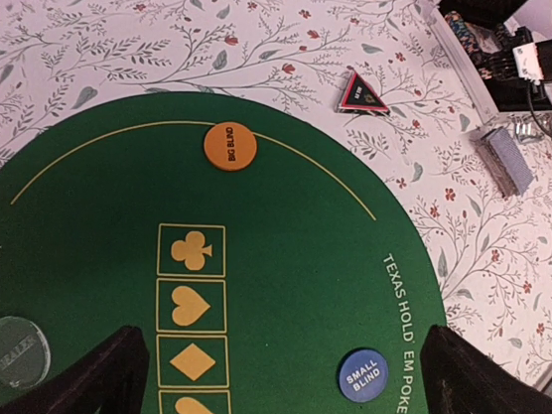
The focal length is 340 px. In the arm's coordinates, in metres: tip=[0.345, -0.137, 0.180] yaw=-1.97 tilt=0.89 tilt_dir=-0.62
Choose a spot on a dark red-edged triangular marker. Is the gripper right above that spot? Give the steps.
Dark red-edged triangular marker: at (360, 98)
Spot straight below the gripper: (230, 330)
Error right in the picture ~ 0.129 m
Error up in the picture ~ 0.236 m
Picture right, in the arm's axes = (cos(yaw), sin(yaw)) = (cos(-1.97), sin(-1.97)) = (-0.389, -0.921)
Picture up, in the arm's axes = (-sin(yaw), cos(yaw)) = (0.921, -0.389)
Move = error right * picture right + error up * picture up = 0.129 * (-0.389, -0.921) + 0.236 * (0.921, -0.389) = (0.167, -0.211) m
New position = tip + move = (0.345, -0.137) + (0.167, -0.211) = (0.512, -0.348) m
Distance to move = sqrt(0.167**2 + (-0.211)**2) = 0.269 m
Lined up (within 0.02 m)? 0.269 >= 0.02, so no
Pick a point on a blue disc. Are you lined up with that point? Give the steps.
Blue disc: at (362, 378)
Spot straight below the gripper: (230, 330)
Error right in the picture ~ 0.113 m
Error up in the picture ~ -0.046 m
Picture right, in the arm's axes = (cos(yaw), sin(yaw)) = (cos(-1.97), sin(-1.97)) = (-0.389, -0.921)
Picture up, in the arm's axes = (-sin(yaw), cos(yaw)) = (0.921, -0.389)
Move = error right * picture right + error up * picture up = 0.113 * (-0.389, -0.921) + (-0.046) * (0.921, -0.389) = (-0.086, -0.086) m
New position = tip + move = (0.345, -0.137) + (-0.086, -0.086) = (0.259, -0.223) m
Distance to move = sqrt((-0.086)**2 + (-0.086)**2) = 0.122 m
Lined up (within 0.02 m)? 0.122 >= 0.02, so no
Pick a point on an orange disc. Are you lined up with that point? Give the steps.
Orange disc: at (230, 145)
Spot straight below the gripper: (230, 330)
Error right in the picture ~ -0.007 m
Error up in the picture ~ 0.161 m
Picture right, in the arm's axes = (cos(yaw), sin(yaw)) = (cos(-1.97), sin(-1.97)) = (-0.389, -0.921)
Picture up, in the arm's axes = (-sin(yaw), cos(yaw)) = (0.921, -0.389)
Move = error right * picture right + error up * picture up = -0.007 * (-0.389, -0.921) + 0.161 * (0.921, -0.389) = (0.151, -0.056) m
New position = tip + move = (0.345, -0.137) + (0.151, -0.056) = (0.496, -0.193) m
Distance to move = sqrt(0.151**2 + (-0.056)**2) = 0.161 m
Lined up (within 0.02 m)? 0.161 >= 0.02, so no
